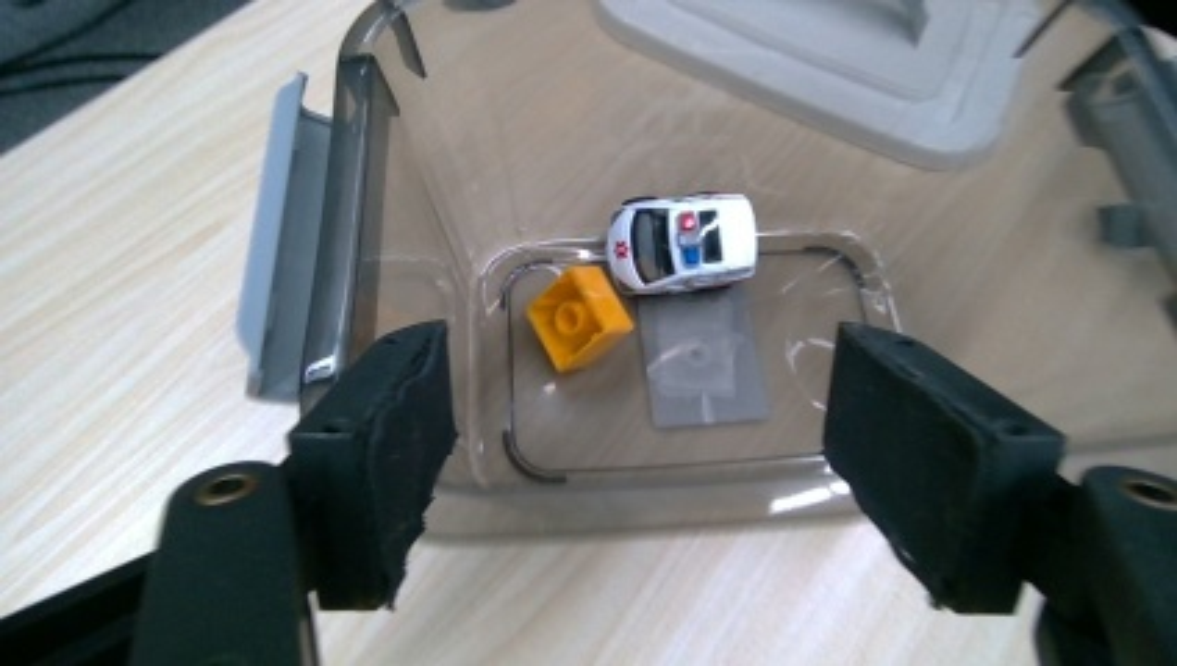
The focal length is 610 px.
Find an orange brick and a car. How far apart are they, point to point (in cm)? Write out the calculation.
Orange brick: pixel (581, 320), depth ~ 25.2 cm
Car: pixel (681, 242), depth ~ 24.6 cm
Difference across the image ~ 5.2 cm
Depth difference = 25.2 - 24.6 = 0.6 cm
Straight-line distance = sqrt(difference across the image**2 + depth difference**2) = sqrt(5.2**2 + 0.6**2) = 5.2 cm
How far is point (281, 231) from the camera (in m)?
0.147
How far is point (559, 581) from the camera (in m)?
0.236
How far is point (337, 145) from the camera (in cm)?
15.9
